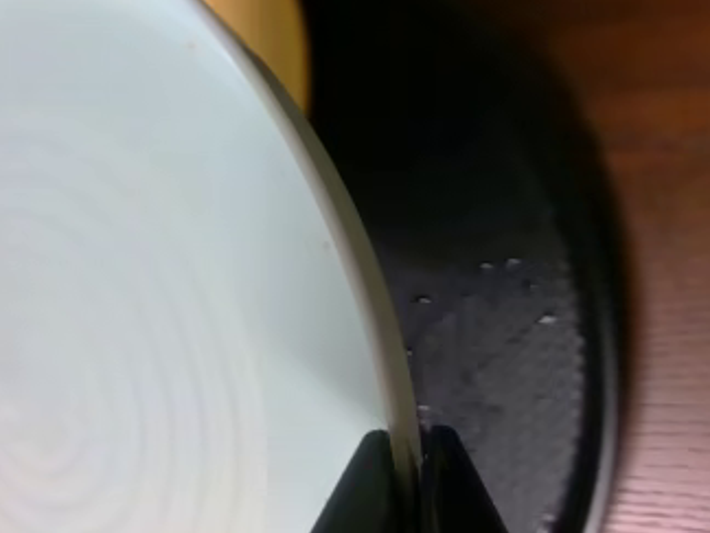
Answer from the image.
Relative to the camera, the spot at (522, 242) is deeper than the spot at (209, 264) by 5.0 inches.
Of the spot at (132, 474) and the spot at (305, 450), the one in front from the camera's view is the spot at (305, 450).
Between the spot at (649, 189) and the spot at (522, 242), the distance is 1.8 inches.
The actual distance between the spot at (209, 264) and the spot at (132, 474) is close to 1.9 inches.
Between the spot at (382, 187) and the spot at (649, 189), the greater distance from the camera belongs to the spot at (382, 187).
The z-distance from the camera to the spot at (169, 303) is 5.2 inches.
